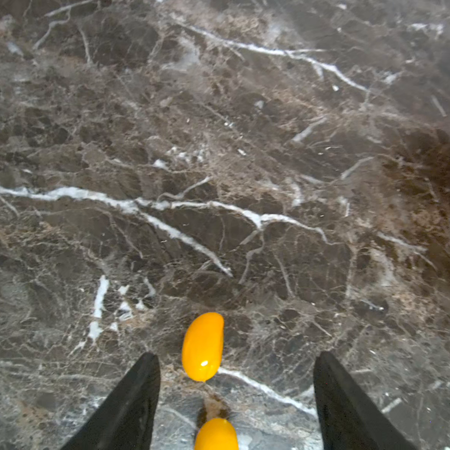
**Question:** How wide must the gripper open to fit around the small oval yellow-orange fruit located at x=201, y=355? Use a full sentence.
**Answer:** The small oval yellow-orange fruit located at x=201, y=355 has a width of 0.025 m.

